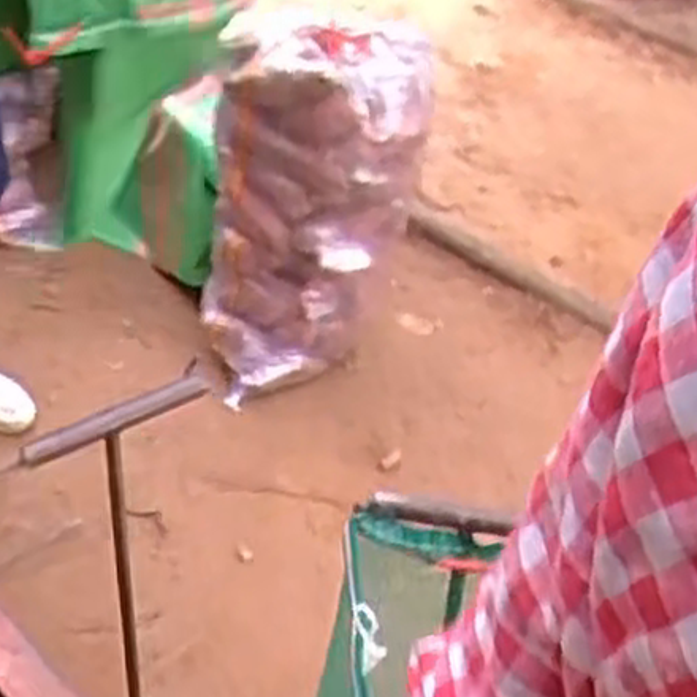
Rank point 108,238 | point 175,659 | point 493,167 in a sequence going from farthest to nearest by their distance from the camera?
1. point 493,167
2. point 108,238
3. point 175,659

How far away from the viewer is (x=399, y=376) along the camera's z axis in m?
2.16

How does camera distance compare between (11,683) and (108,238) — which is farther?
(108,238)

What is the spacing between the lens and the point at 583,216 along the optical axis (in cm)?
257.1

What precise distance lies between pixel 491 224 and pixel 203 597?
44.61 inches

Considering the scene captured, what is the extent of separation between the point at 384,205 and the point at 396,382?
1.122 feet

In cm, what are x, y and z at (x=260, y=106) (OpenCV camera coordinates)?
(-14.0, -38.4, 192.2)

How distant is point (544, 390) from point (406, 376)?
0.786 feet

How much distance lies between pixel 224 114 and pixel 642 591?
172.3cm

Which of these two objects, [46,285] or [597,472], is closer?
[597,472]

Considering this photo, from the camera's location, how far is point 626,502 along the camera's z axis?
10.53 inches

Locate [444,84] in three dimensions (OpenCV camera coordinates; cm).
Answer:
(22.7, -63.0, 291.9)

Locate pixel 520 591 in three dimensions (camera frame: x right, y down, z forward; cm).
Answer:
(4.9, 7.0, 35.2)

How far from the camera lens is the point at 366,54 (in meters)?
1.83

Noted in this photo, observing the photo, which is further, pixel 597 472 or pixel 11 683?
pixel 11 683

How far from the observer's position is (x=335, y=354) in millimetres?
2115

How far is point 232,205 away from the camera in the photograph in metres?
1.96

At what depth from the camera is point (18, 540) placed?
1.78m

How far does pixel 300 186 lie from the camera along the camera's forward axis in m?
1.92

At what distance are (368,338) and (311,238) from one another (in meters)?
0.30

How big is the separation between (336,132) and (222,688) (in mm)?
797

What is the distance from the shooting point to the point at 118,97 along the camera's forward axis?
1.31 metres

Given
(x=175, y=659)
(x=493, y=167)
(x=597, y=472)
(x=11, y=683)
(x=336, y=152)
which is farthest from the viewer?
(x=493, y=167)
